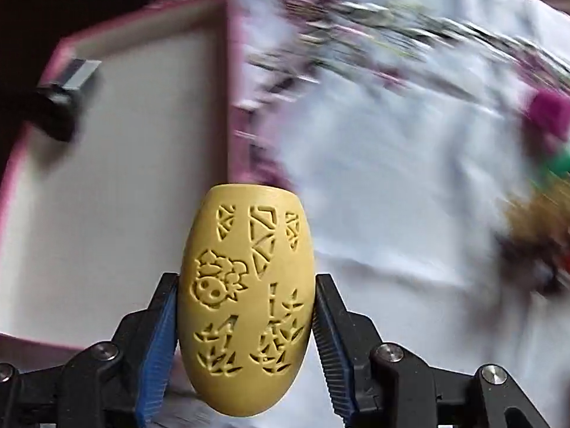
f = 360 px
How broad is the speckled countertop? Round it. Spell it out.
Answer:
Speckled countertop not visible
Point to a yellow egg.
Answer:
column 245, row 307
